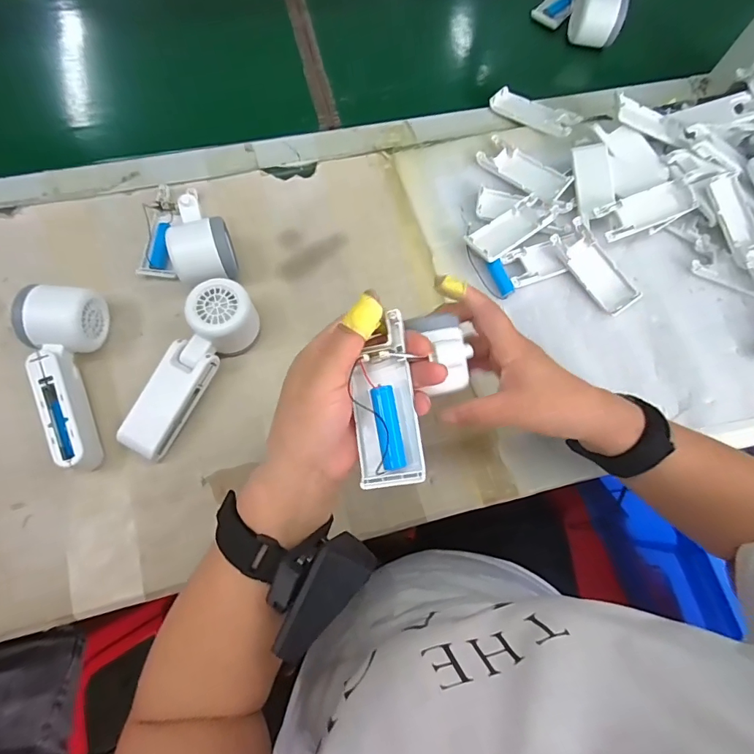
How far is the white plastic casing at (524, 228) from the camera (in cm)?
47.5
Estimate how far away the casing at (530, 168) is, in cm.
49.8
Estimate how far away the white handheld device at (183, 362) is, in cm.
39.8
